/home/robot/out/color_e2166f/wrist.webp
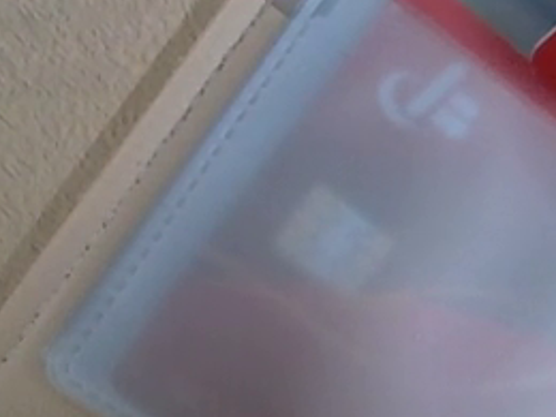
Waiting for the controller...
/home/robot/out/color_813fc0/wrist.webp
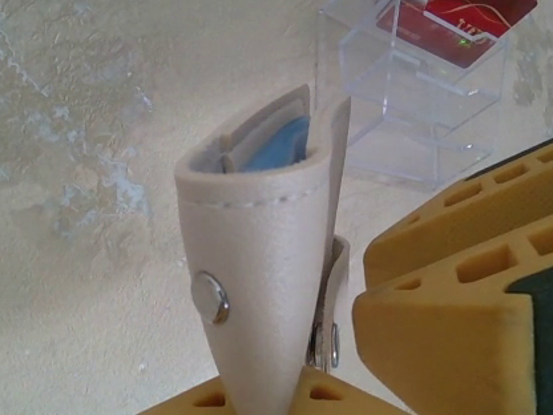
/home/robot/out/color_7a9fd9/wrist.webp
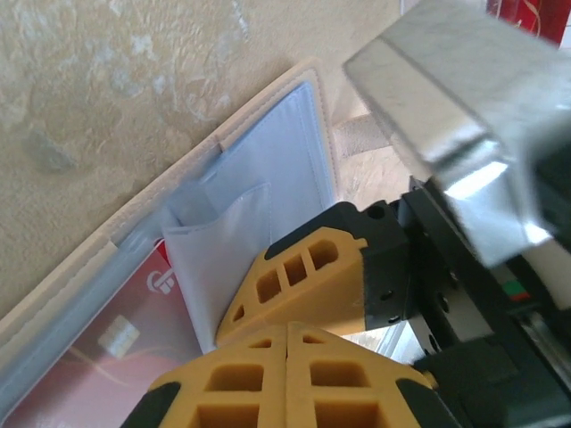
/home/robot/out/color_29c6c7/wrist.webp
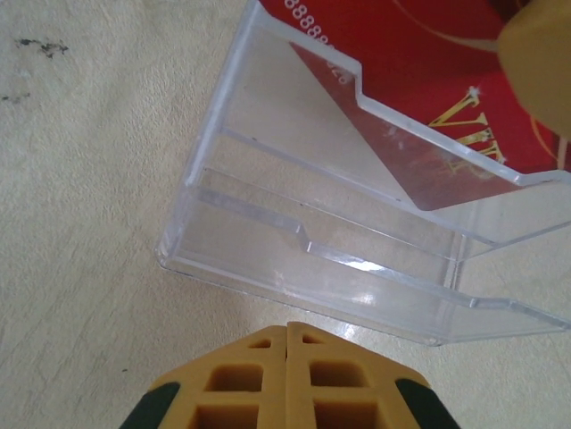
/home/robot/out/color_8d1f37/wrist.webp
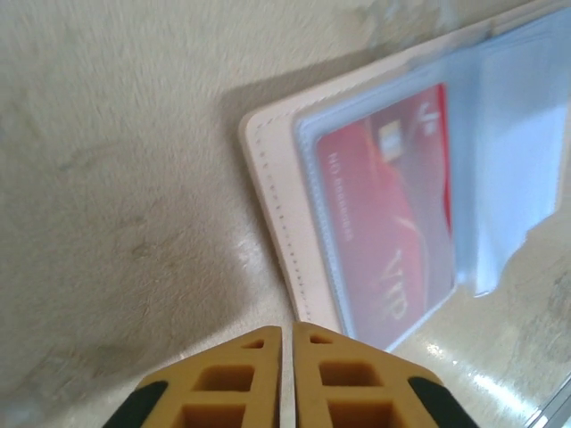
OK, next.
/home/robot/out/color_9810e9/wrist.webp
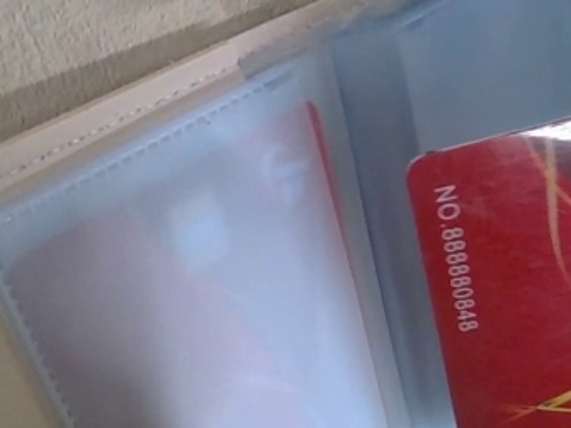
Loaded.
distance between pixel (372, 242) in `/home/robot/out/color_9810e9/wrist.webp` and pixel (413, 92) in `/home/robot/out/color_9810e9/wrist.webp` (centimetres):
2.7
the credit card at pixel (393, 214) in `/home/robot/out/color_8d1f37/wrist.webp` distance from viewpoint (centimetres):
11.3
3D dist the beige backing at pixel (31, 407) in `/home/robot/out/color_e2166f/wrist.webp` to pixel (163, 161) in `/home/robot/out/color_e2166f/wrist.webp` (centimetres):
3.2
